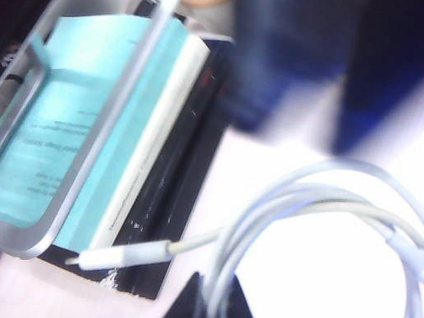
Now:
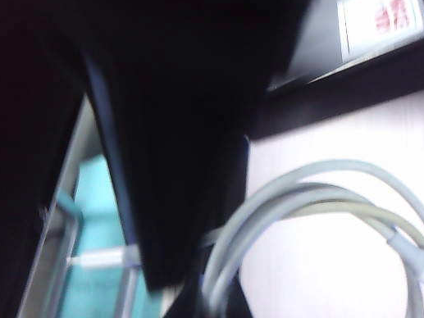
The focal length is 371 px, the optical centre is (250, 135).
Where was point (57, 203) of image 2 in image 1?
[29, 45]
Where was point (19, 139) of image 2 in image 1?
out of view
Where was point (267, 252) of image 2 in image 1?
[239, 173]
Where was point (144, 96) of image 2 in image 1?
moved
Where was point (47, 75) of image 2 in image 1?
out of view
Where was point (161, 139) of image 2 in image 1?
moved
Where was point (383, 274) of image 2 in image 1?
[352, 229]
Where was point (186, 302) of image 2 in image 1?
on the gripper
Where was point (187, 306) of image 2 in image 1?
on the gripper
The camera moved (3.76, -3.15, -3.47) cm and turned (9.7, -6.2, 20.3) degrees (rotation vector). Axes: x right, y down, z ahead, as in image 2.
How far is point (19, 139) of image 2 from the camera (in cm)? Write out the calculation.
In image 1: out of view, so can't triangulate
Depth by eye ≈ 36.6 cm
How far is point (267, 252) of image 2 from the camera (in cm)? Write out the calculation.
In image 1: (239, 173)
Lens distortion: small
Corrected for the turn = (239, 173) rotated by (-9.7, 6.2, -20.3) degrees = (305, 232)
Shift in x = 305 - 267 = 38 px
Pixels from centre = 305 - 250 = 55 px
Depth = (focal length × move right - pixels from centre × move ahead) / shift = (371 × 3.76 - 55 × (-3.47)) / 38 = (1394.96 - (-190.85)) / 38 = 1585.81 / 38 = 41.7 cm
